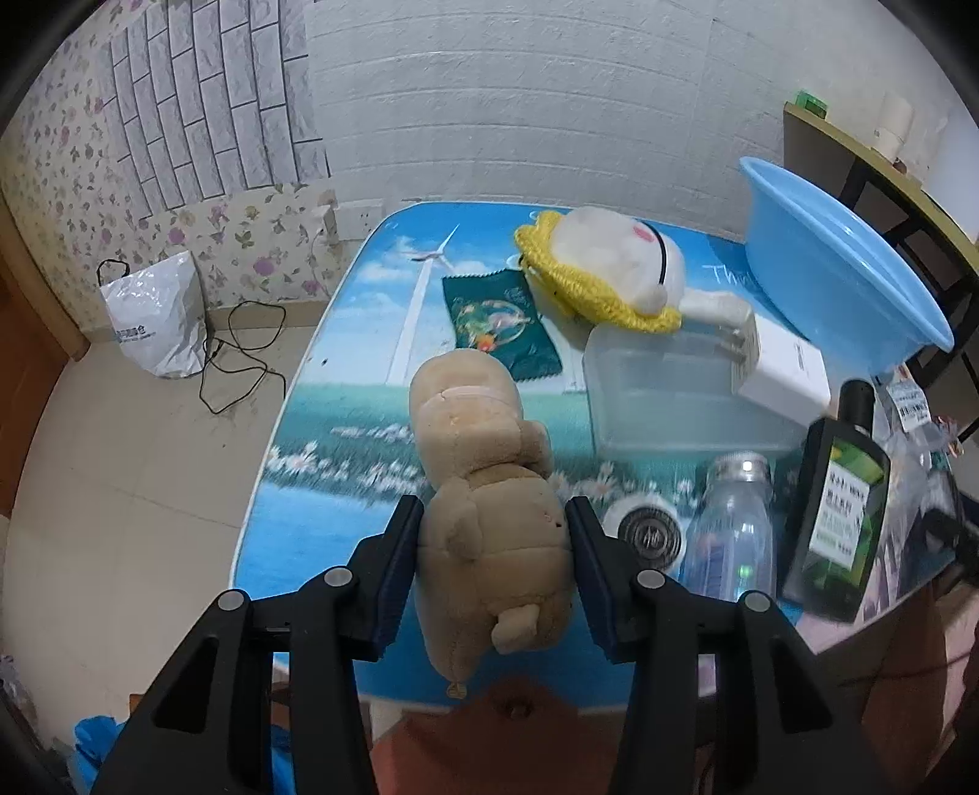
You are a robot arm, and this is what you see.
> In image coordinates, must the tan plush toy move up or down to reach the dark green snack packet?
up
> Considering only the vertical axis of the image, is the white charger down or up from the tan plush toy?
up
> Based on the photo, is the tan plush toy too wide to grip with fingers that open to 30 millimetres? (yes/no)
yes
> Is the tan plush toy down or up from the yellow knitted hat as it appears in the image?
down
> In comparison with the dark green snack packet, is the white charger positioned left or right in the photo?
right
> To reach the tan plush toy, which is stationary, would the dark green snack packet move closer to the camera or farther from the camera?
closer
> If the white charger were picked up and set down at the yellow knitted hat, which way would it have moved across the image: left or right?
left
